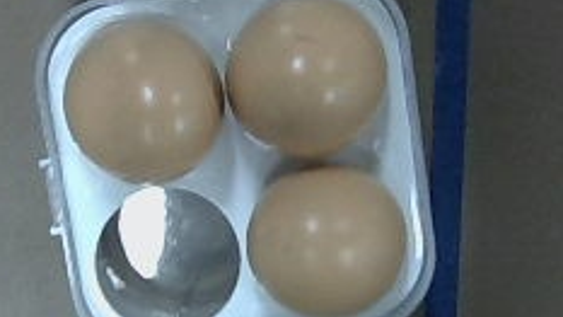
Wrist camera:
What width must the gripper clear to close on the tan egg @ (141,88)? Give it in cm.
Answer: 4.0 centimetres
